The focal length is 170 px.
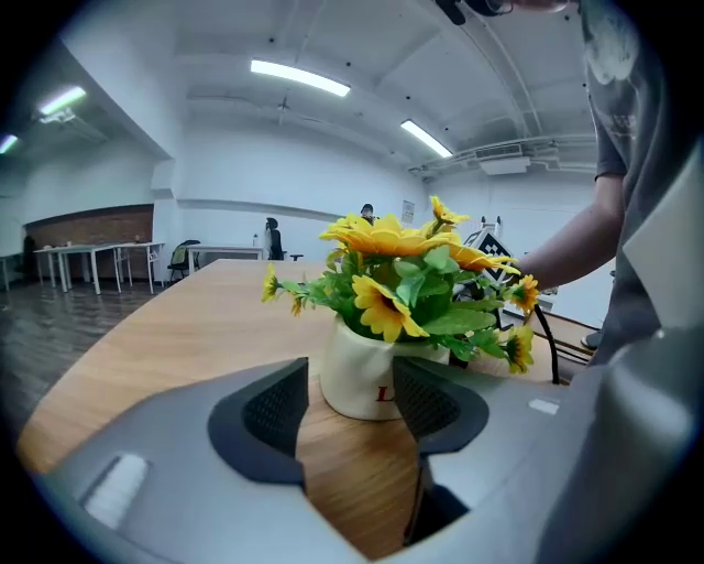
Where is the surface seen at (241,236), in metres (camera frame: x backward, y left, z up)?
(-2.601, 1.966, 0.751)

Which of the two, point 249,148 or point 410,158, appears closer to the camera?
point 249,148

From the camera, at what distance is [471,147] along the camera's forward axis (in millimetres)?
2512

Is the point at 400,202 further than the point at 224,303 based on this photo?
Yes

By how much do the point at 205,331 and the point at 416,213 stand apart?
4863 millimetres

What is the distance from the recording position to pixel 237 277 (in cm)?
50.1

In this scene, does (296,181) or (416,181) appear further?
(416,181)

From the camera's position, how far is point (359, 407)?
0.112 meters

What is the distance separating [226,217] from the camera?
7.826ft

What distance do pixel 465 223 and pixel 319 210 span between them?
3.324 m

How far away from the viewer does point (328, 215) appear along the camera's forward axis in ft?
10.562

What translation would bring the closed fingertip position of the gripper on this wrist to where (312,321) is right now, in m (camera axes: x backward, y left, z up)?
(-0.175, 0.076, -0.023)

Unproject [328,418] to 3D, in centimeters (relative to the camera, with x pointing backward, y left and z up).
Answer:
(-11.3, 1.9, -11.7)

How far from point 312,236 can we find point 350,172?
1.557 m

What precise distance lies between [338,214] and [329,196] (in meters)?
0.394

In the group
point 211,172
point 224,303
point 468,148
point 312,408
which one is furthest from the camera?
point 468,148

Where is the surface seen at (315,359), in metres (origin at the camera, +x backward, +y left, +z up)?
(-0.188, 0.044, -0.100)

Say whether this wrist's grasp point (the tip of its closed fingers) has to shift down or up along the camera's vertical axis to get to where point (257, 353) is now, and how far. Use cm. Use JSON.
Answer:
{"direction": "down", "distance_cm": 4.0}

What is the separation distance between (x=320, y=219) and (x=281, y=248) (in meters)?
1.145

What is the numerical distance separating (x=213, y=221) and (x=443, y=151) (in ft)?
13.906

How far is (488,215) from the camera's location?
9.423ft

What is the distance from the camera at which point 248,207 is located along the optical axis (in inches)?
99.08

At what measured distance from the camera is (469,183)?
315.8 centimetres

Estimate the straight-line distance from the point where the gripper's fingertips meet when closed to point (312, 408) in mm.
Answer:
75

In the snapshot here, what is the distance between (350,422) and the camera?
112 mm

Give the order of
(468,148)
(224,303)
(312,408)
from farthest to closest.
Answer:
(468,148)
(224,303)
(312,408)

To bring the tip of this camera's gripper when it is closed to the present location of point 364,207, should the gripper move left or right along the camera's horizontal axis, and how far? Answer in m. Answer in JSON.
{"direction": "right", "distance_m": 0.248}
